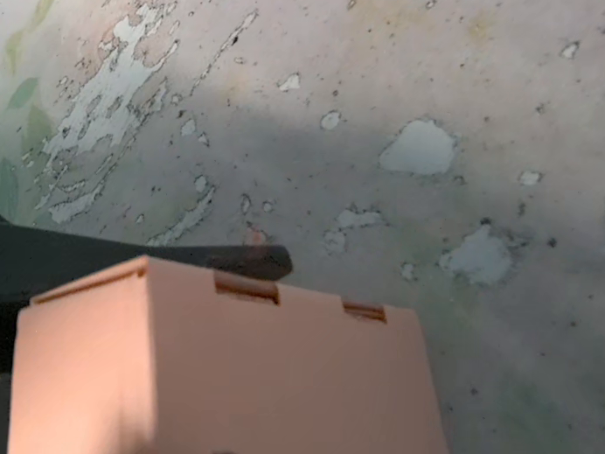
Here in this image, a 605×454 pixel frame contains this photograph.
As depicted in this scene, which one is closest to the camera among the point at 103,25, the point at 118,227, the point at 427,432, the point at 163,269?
the point at 163,269

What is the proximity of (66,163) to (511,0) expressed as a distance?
0.657 feet

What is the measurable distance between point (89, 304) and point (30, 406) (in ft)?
0.077

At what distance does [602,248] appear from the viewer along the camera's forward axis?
180mm

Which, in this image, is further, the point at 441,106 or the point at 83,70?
the point at 83,70

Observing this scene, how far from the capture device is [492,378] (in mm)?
185

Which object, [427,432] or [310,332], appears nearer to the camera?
[310,332]

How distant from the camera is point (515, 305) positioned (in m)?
0.186

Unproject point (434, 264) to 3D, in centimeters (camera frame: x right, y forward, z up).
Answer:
(3.6, 19.6, -0.9)

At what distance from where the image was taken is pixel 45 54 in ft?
1.018

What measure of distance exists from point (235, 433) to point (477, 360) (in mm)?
95

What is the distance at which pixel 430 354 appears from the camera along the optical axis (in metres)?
0.192

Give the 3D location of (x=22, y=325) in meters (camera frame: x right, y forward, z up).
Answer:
(-0.058, 0.117, -0.020)

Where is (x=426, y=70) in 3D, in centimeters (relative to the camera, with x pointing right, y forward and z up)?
(3.8, 20.9, 4.9)

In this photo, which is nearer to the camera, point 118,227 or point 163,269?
point 163,269

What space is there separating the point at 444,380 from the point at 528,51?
9.3cm

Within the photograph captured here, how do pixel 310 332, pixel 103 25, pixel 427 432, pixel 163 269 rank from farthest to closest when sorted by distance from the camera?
1. pixel 103 25
2. pixel 427 432
3. pixel 310 332
4. pixel 163 269

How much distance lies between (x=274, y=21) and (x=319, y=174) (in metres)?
0.066

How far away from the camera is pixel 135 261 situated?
4.12 inches

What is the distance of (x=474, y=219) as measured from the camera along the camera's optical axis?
19.4 centimetres

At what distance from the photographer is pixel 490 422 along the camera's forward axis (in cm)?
18.3

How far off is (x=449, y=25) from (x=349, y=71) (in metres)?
0.034

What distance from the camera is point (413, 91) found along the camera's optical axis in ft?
0.686
